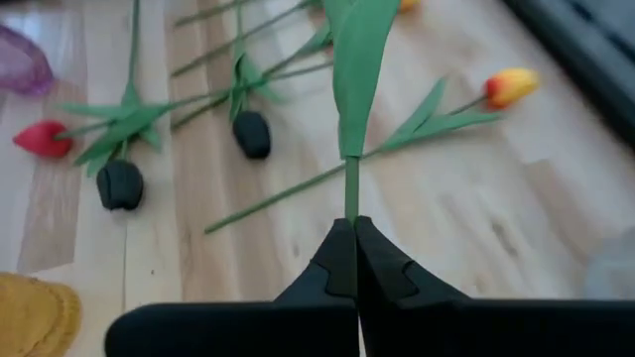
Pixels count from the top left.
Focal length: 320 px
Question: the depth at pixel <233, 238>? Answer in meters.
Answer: The depth is 0.267m.

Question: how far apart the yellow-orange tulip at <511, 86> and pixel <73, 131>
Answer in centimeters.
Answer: About 43.2cm, straight-line.

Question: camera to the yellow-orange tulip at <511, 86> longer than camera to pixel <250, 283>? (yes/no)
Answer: Yes

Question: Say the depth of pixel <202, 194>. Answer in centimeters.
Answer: Estimated at 28.7cm.

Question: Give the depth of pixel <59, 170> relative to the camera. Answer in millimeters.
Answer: It's roughly 308mm from the lens.

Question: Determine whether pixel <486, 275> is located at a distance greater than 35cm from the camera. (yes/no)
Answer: No

